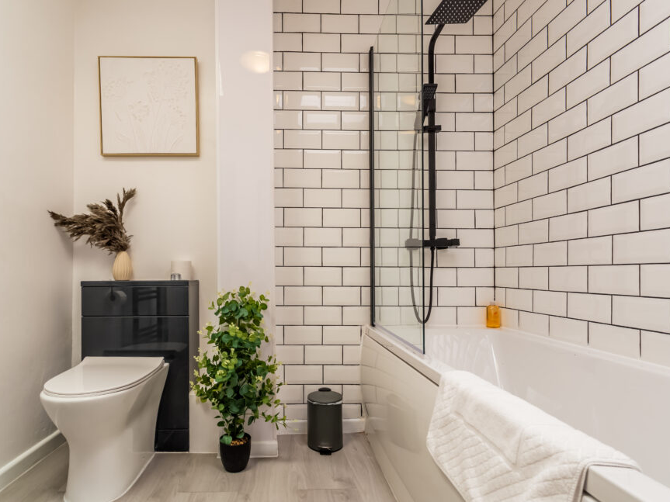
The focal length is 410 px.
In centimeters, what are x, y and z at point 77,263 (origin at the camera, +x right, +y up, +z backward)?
(-148, -7, -239)

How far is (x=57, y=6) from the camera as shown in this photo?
225 centimetres

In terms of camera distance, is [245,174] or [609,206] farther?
[245,174]

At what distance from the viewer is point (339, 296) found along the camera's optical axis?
240 cm

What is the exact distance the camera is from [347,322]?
2401 millimetres

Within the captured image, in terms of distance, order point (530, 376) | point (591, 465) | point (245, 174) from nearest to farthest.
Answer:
point (591, 465), point (530, 376), point (245, 174)

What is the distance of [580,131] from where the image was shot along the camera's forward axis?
1645 millimetres

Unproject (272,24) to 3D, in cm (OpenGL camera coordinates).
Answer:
(-34, 125, -227)

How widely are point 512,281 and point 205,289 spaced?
1.72 meters

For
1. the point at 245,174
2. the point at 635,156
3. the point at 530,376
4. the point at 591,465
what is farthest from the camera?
the point at 245,174

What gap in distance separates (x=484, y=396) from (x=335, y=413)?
1.37 m

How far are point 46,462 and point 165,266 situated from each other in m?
1.09

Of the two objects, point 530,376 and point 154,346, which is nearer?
point 530,376

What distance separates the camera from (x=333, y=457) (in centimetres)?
206

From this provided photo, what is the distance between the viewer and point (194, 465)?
199cm

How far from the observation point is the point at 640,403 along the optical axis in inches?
49.1

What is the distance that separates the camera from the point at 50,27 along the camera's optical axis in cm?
219

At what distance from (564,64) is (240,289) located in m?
1.77

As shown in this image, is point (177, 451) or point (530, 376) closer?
point (530, 376)

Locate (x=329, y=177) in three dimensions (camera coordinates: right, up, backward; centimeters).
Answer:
(-3, 43, -241)

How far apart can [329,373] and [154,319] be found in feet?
3.29

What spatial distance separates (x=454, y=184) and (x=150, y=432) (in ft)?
6.83

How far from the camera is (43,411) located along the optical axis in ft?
6.79
